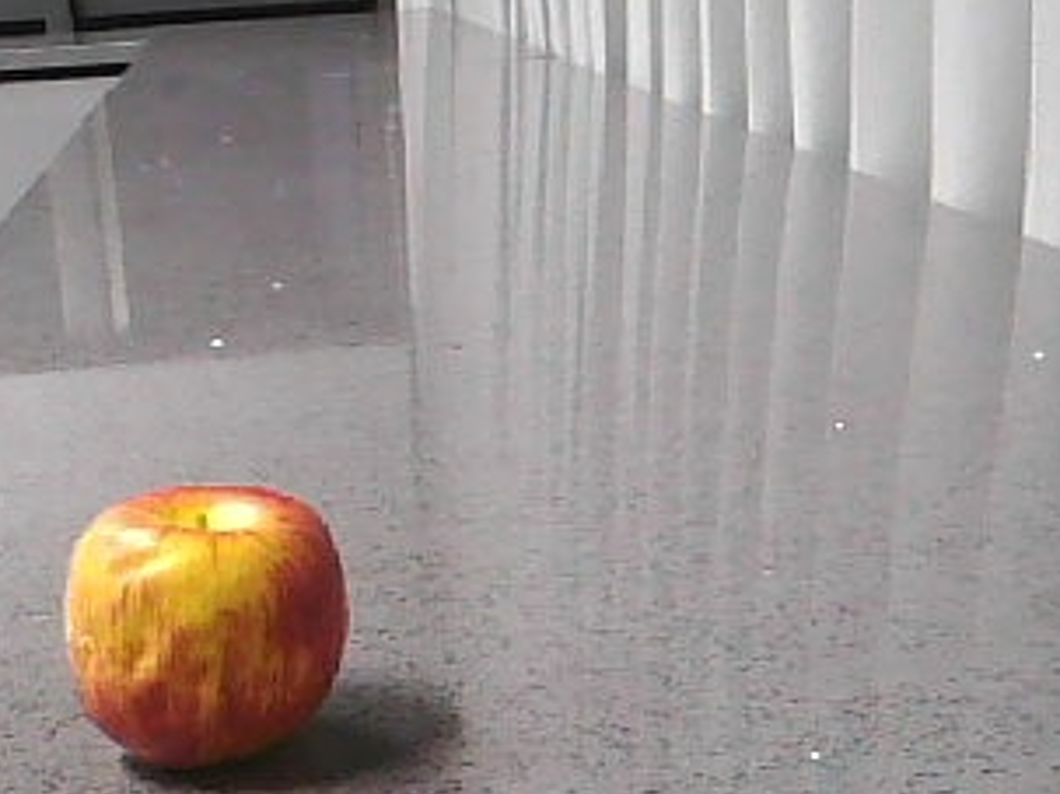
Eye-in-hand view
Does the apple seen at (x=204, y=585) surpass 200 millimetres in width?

No

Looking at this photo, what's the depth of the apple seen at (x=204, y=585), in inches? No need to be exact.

Estimated at 16 inches.

